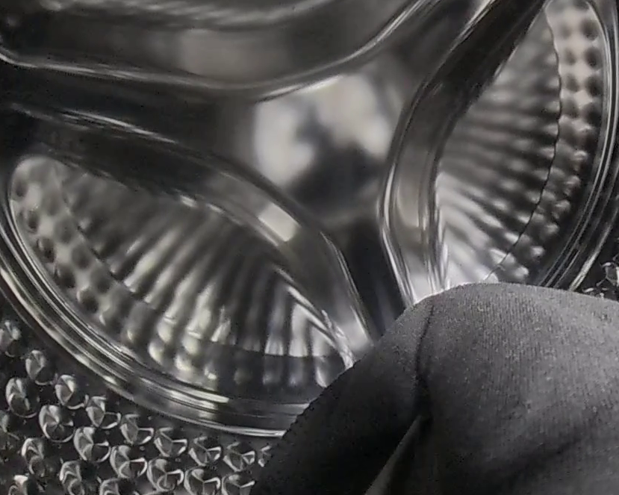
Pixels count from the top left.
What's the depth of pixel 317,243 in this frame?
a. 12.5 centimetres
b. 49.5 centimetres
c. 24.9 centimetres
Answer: c. 24.9 centimetres
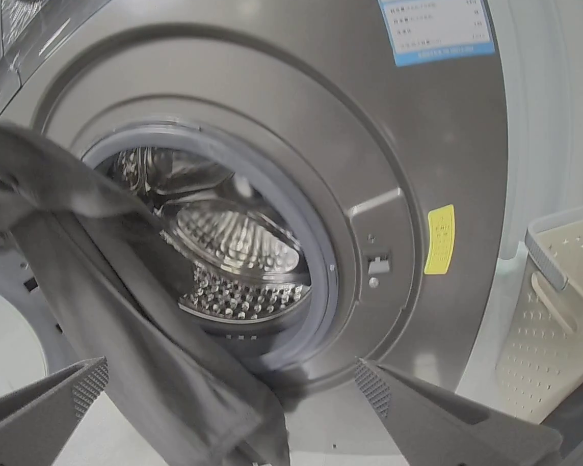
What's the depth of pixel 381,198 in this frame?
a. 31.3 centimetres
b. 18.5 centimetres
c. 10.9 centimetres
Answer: b. 18.5 centimetres
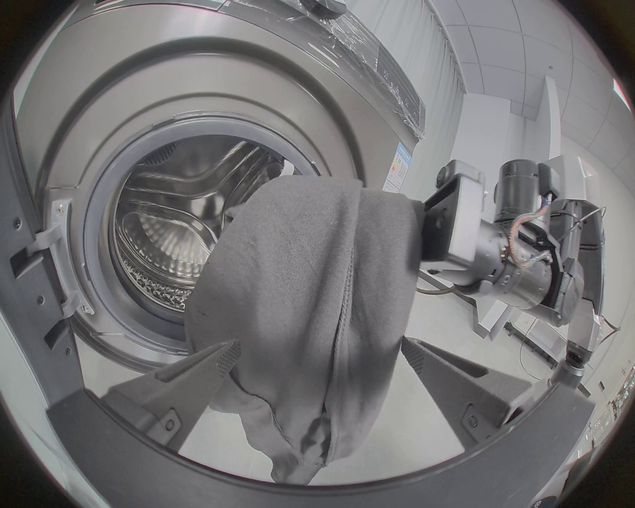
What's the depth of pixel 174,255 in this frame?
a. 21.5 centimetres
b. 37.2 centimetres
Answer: b. 37.2 centimetres
